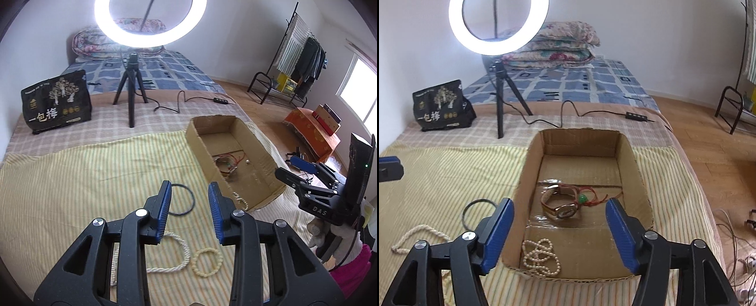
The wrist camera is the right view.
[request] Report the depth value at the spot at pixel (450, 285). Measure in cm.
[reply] 16.0 cm.
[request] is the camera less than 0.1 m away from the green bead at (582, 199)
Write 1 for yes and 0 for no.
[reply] 0
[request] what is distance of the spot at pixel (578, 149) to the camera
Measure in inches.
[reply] 14.1 in.
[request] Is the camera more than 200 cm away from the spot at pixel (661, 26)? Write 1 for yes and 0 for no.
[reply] 0
